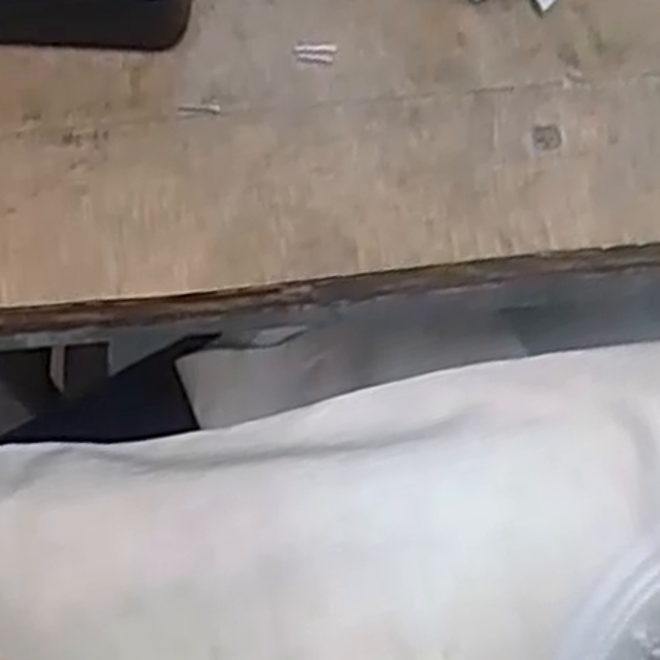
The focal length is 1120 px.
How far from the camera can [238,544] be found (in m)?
0.277

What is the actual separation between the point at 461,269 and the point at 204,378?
151 millimetres

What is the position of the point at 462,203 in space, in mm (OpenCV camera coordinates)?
(34, -32, 289)

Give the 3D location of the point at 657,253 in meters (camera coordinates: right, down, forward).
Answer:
(0.082, -0.019, 0.286)

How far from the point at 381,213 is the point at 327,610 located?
99 mm

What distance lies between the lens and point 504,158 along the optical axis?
0.970ft

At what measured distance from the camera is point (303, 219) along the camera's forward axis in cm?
28.5

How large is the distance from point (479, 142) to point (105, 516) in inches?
5.40

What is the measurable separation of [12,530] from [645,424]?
0.539 ft

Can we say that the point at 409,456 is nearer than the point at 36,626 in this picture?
No

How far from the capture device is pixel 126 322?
28.4 cm

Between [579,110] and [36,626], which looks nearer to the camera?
[36,626]

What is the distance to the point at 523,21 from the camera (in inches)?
12.35

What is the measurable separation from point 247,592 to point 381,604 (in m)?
0.032

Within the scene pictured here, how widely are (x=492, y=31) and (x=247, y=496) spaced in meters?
0.145

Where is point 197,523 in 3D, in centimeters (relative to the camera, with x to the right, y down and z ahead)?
(-3.4, 4.9, 28.0)

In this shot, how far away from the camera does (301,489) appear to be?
0.942 feet

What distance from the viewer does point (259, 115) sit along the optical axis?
0.301 m

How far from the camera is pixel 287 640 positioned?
0.858 feet

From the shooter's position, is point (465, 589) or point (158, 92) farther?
point (158, 92)

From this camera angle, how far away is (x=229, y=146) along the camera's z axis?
0.296 meters
